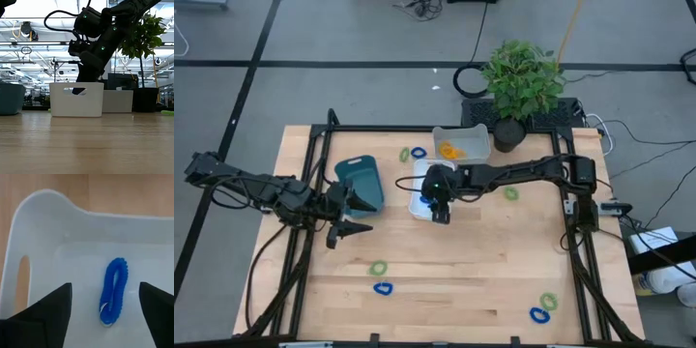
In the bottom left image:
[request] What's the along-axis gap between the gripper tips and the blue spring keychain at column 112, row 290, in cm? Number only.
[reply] 4.9
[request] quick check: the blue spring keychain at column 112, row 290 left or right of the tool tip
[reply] right
